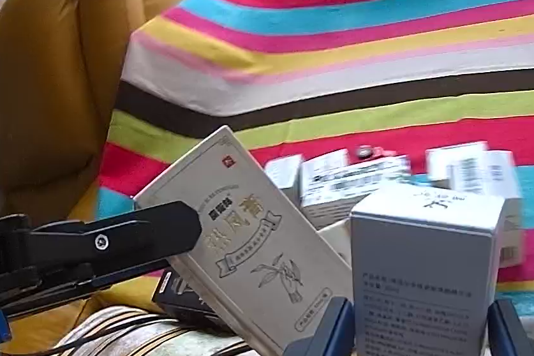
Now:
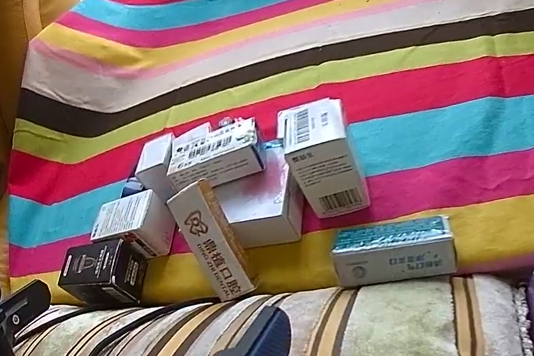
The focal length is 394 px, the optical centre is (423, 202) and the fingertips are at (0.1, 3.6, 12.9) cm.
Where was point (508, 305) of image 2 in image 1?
out of view
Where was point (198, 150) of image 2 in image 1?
[340, 183]
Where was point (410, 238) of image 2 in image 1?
out of view
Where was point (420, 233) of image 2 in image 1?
out of view
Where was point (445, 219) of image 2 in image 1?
out of view
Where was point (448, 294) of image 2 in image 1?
out of view
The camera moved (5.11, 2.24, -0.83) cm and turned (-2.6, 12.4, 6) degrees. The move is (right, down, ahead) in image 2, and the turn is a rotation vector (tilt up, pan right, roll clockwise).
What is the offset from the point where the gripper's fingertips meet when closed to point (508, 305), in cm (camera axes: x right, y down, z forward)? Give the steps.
In image 1: out of view, so can't triangulate
Estimated depth ~ 21.9 cm
Right of the camera ~ 4.9 cm
Down from the camera ~ 6.0 cm
Offset = (right, down, depth) - fingertips = (4.9, 6.0, 21.9) - (0.1, 3.6, 12.9) = (4.8, 2.4, 9.0) cm
Between the fingers? no
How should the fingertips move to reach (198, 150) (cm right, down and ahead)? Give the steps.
In image 1: (340, 183)
Lens distortion: too large to triangulate
Estimated depth ~ 24.8 cm
Right of the camera ~ -16.2 cm
Down from the camera ~ -3.8 cm
Offset = (right, down, depth) - fingertips = (-16.2, -3.8, 24.8) - (0.1, 3.6, 12.9) = (-16.3, -7.4, 11.9) cm
Between the fingers? no
